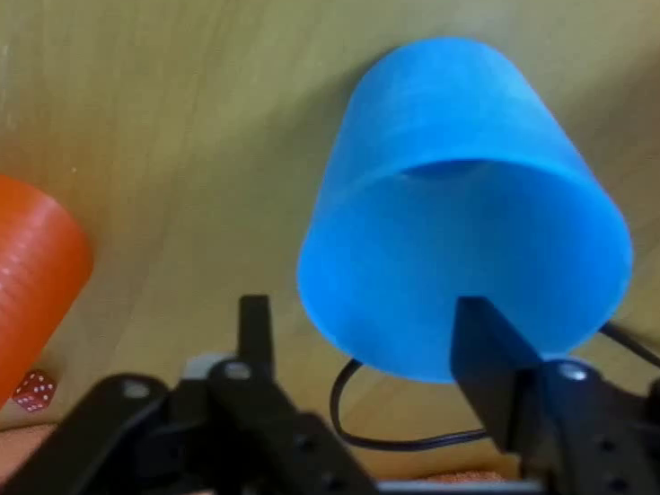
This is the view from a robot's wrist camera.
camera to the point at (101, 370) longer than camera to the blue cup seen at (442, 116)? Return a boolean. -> True
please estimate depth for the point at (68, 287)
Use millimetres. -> Depth: 266 millimetres.
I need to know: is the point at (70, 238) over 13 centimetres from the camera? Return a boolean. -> True
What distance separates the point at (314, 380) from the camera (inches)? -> Roughly 13.0 inches.
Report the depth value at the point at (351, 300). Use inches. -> 7.6 inches, roughly.
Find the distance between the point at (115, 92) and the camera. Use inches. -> It's about 9.0 inches away.
